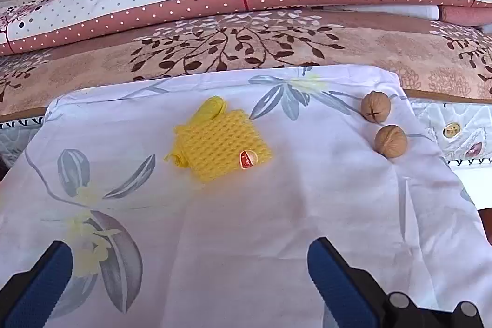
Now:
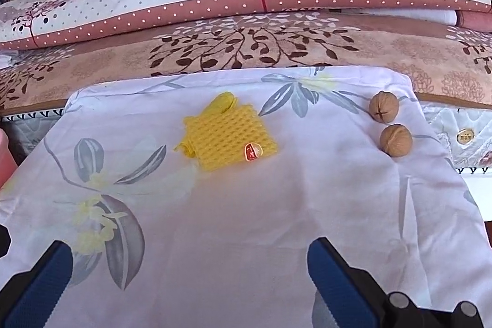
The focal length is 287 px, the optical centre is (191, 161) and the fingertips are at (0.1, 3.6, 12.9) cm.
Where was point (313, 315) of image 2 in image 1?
[324, 326]
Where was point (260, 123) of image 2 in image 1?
[253, 128]
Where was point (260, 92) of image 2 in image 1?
[248, 95]
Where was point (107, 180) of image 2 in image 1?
[95, 195]
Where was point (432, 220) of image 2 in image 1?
[433, 221]
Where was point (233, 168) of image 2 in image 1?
[229, 177]
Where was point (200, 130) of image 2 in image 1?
[193, 139]
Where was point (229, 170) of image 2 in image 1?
[225, 179]
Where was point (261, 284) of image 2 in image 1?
[269, 298]
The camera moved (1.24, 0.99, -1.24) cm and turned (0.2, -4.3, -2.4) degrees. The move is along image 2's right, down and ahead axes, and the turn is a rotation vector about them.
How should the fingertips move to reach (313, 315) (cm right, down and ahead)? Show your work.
In image 1: (324, 326)
Lens distortion: too large to triangulate
Depth ~ 14.8 cm
Right of the camera ~ 7.6 cm
Down from the camera ~ 9.6 cm
From the fingertips = (right, down, depth) - fingertips = (7.6, 9.6, 14.8) - (0.1, 3.6, 12.9) = (7.5, 6.0, 1.9) cm
Would closing now pinch that exact spot? no
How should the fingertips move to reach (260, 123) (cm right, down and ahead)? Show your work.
In image 1: (253, 128)
Lens distortion: small
Without the rotation = (253, 128) rotated by (-0.2, 4.3, 2.4) degrees = (277, 132)
Shift in x = 277 - 260 = 17 px
Pixels from centre = 277 - 191 = 86 px
Depth = (focal length * move right - pixels from centre * move ahead) / shift = (287 * 1.24 - 86 * (-1.24)) / 17 = (355.88 - (-106.64)) / 17 = 462.52 / 17 = 27.2 cm
Right of the camera ~ 6.7 cm
Down from the camera ~ -3.7 cm
From the fingertips = (right, down, depth) - fingertips = (6.7, -3.7, 27.2) - (0.1, 3.6, 12.9) = (6.6, -7.3, 14.3) cm
Would closing now pinch that exact spot? no
